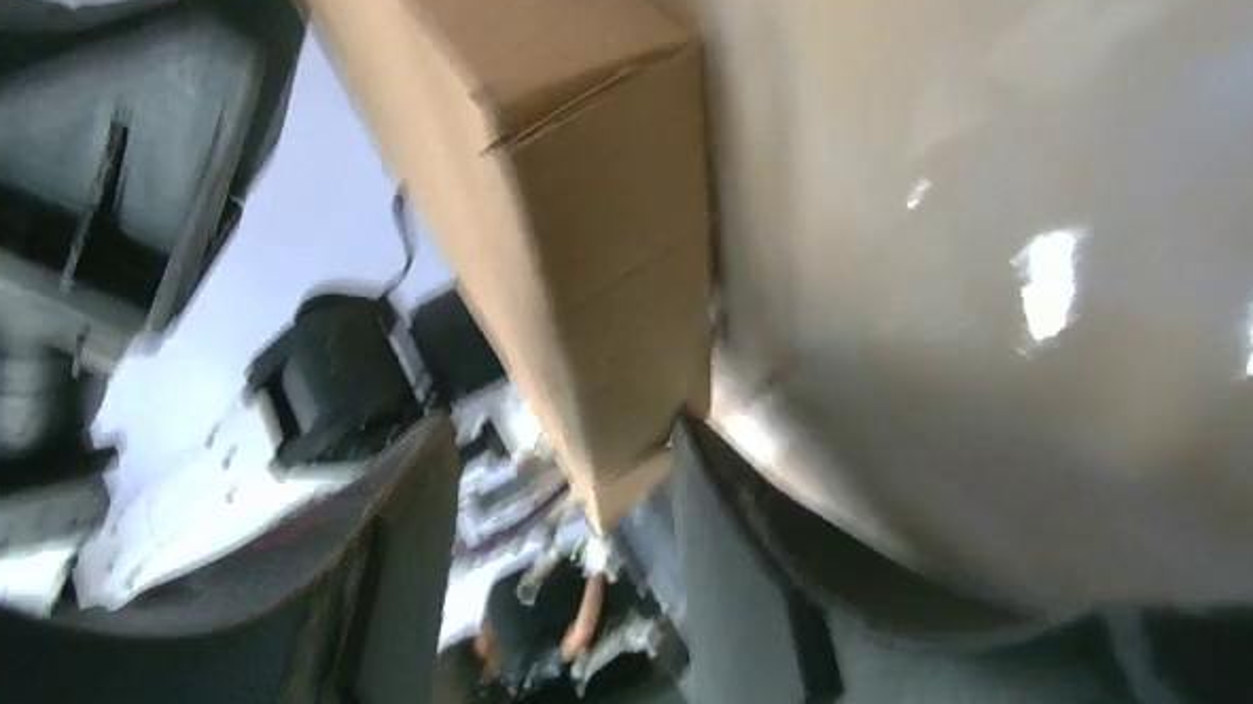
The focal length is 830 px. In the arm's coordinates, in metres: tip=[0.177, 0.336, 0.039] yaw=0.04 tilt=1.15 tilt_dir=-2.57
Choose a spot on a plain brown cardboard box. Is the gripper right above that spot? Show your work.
Plain brown cardboard box: at (526, 92)
Spot straight below the gripper: (719, 354)
Gap right in the picture ≈ -0.026 m
Gap up in the picture ≈ 0.073 m
Picture right, in the arm's axes = (cos(yaw), sin(yaw)) = (cos(0.04), sin(0.04)) = (0.999, 0.040)
Picture up, in the arm's axes = (-sin(yaw), cos(yaw)) = (-0.040, 0.999)
Move = gap right · picture right + gap up · picture up = -0.026 · (0.999, 0.040) + 0.073 · (-0.040, 0.999) = (-0.029, 0.072) m
Target = tip + move = (0.177, 0.336) + (-0.029, 0.072) = (0.148, 0.408) m
Length of the move = √((-0.029)² + 0.072²) = 0.078 m
Lined up (within 0.02 m)? 0.078 ≥ 0.02, so no
